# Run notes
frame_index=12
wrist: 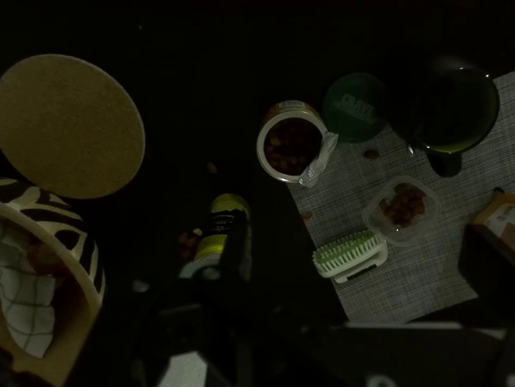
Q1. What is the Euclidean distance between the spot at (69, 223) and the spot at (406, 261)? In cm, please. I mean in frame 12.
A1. 47.2

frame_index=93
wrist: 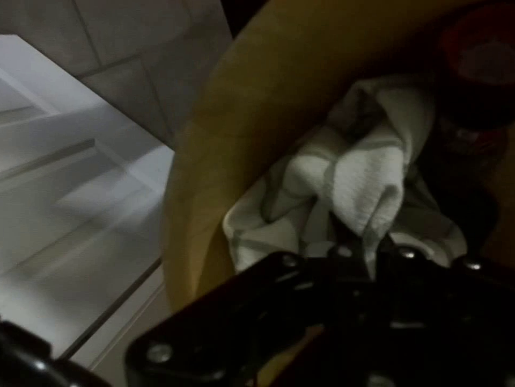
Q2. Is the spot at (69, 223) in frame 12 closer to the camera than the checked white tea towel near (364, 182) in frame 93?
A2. No.

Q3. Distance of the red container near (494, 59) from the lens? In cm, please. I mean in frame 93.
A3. 14.1

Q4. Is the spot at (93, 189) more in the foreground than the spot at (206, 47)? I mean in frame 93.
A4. Yes.

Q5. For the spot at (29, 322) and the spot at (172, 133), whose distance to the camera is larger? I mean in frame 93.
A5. spot at (172, 133)

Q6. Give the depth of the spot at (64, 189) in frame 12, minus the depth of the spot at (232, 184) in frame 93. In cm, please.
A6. 35.9

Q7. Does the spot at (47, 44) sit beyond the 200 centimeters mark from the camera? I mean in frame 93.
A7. No.

